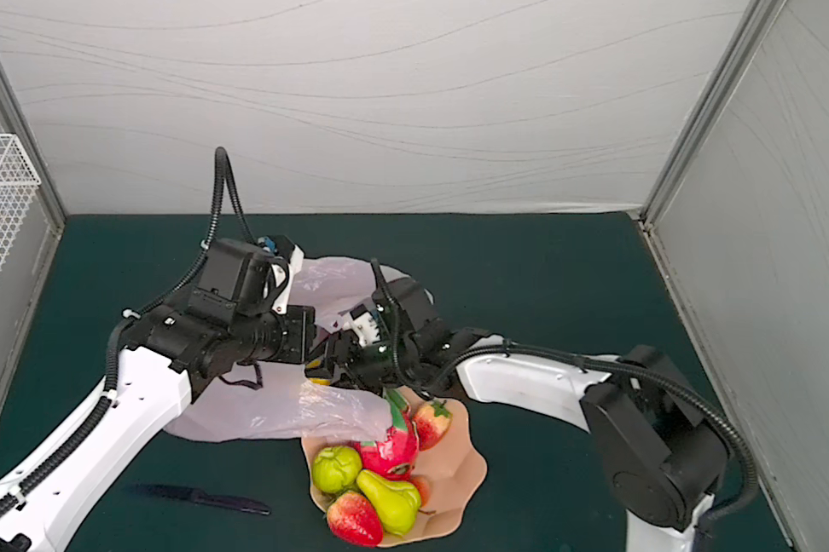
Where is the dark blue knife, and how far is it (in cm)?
(247, 505), 87.2 cm
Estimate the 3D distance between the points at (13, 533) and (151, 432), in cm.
13.0
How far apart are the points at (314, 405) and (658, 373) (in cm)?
38.0
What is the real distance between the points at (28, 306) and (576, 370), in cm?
99.0
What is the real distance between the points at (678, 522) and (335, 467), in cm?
42.0
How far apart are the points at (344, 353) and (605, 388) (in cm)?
35.1
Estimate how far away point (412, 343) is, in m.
0.751
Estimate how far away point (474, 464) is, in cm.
86.9
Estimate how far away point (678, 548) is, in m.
0.559
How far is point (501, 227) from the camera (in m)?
1.243
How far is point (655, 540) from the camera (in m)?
0.564
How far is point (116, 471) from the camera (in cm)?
48.8
